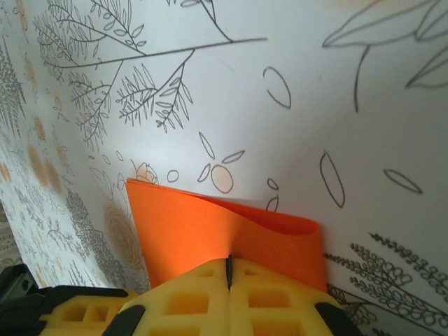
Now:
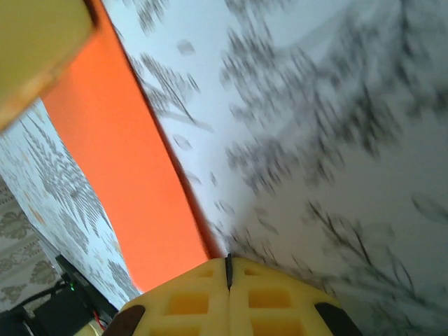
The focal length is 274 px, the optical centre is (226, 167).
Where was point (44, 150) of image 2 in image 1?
hidden
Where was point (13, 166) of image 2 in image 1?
[36, 248]
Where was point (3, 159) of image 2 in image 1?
[26, 234]
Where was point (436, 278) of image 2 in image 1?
out of view
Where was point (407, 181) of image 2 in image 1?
out of view
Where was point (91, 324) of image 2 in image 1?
out of view
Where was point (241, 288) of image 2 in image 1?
on the gripper
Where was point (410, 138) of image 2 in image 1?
out of view
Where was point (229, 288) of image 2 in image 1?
on the gripper
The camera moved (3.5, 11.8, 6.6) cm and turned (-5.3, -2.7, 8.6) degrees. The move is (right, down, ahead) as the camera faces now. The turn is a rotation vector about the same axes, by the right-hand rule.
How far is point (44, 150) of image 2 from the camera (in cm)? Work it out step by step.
Same point in image 1: hidden, so can't triangulate
Depth ≈ 19.8 cm
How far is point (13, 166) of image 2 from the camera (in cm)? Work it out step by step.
Same point in image 1: (36, 248)
Lens distortion: small
Corrected for the turn = (36, 248) rotated by (5.3, 2.7, -8.6) degrees = (71, 244)
Parallax in y = 244 - 166 = 78 px
Pixels from centre = 244 - 167 = 77 px
Depth = (focal length × move down - pixels from centre × move ahead) / parallax = (274 × 11.8 - 77 × 6.6) / 78 = (3233.2 - 508.2) / 78 = 2725 / 78 = 34.9 cm
